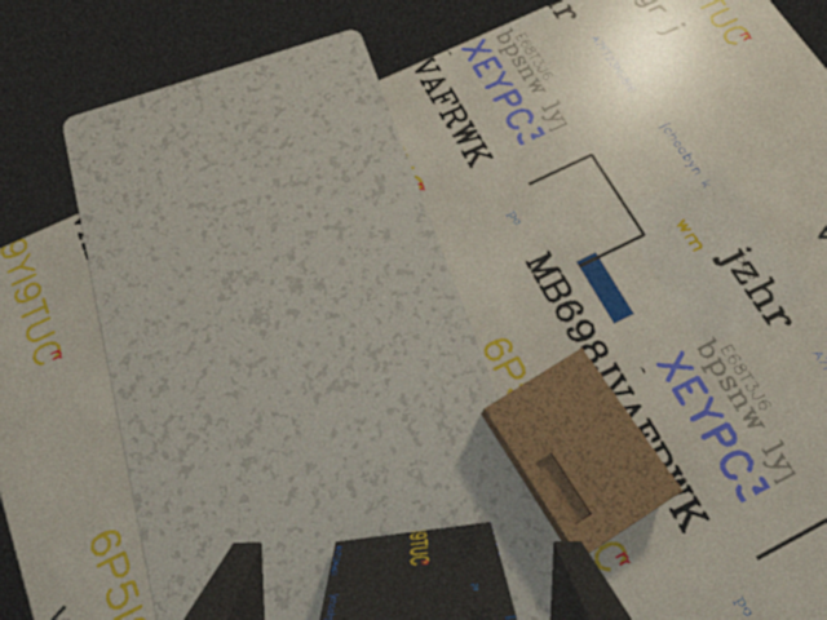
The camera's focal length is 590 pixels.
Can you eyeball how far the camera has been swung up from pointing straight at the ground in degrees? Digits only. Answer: 16
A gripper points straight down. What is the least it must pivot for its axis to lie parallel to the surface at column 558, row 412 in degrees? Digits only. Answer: 90
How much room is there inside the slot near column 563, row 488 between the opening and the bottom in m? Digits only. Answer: 0.006
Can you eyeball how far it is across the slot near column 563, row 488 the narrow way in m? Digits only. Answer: 0.011
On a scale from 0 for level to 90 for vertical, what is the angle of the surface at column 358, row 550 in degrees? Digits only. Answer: 64
